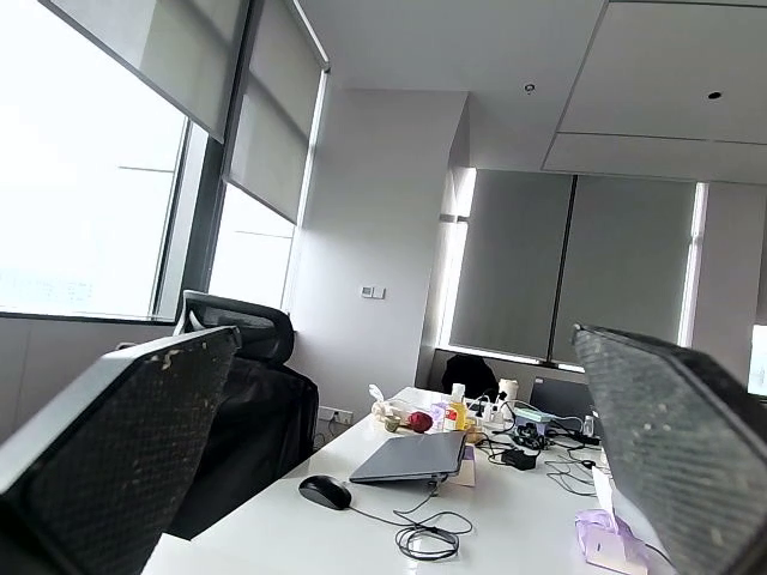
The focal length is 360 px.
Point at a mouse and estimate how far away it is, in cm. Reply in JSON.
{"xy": [324, 491], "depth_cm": 67.7}
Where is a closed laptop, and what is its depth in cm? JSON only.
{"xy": [403, 460], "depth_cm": 85.4}
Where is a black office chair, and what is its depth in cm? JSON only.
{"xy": [245, 383], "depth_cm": 75.7}
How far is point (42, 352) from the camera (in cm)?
107.3
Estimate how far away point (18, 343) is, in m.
1.009
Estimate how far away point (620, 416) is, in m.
0.069
